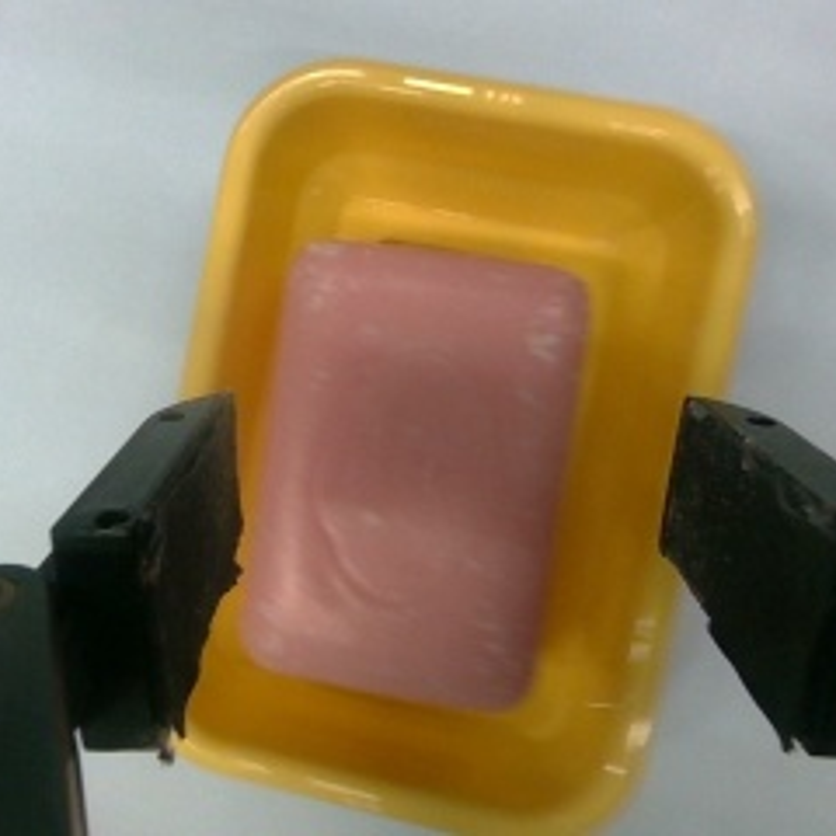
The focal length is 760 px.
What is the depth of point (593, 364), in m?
0.152
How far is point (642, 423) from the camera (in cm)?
13.9
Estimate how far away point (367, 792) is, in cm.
13.4
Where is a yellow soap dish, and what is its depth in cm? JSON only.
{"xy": [593, 186], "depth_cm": 14.1}
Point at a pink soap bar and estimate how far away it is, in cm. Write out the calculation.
Pixel: (433, 336)
Endpoints: (378, 691), (445, 254)
Span in the image = √((445 − 378)² + (691 − 254)²) = 442 px
Actual span ≈ 7.5 cm
Distance from the camera = focal length × actual span ÷ span in the image = 760 × 7.5 ÷ 442 = 12.9 cm
